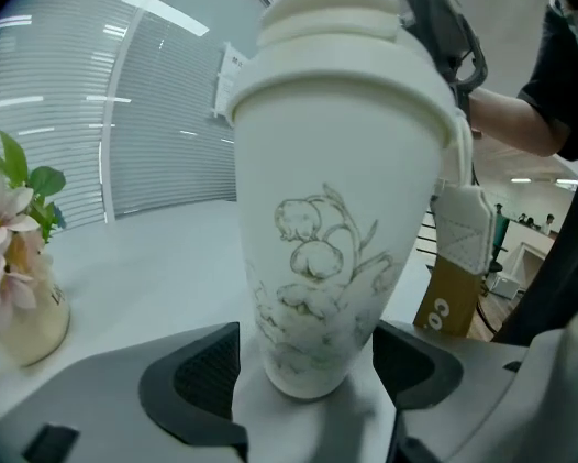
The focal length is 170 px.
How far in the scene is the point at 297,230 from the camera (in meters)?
0.042

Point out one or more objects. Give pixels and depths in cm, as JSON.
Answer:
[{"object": "travel cup", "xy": [320, 240], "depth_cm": 4.1}]

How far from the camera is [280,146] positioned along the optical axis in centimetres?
3.7

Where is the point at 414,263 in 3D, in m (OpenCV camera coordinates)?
(0.301, 0.074, 0.328)

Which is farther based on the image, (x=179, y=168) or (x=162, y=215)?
(x=179, y=168)

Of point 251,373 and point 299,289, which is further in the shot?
point 251,373

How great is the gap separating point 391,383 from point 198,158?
1070 millimetres

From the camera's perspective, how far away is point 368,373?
4.23 inches

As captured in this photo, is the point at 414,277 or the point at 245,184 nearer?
the point at 245,184

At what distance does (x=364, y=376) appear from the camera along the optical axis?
0.344 feet

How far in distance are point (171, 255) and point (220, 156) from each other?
0.846 m

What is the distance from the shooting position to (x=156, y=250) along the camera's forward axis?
31.9 cm

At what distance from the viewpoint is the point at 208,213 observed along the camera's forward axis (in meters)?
0.657

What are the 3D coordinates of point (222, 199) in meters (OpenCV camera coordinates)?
(-0.431, -0.209, 1.053)

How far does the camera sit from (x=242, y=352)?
131 millimetres

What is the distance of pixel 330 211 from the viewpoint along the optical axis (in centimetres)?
3.8

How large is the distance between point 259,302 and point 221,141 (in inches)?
44.25

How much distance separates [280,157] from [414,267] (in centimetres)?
40.4
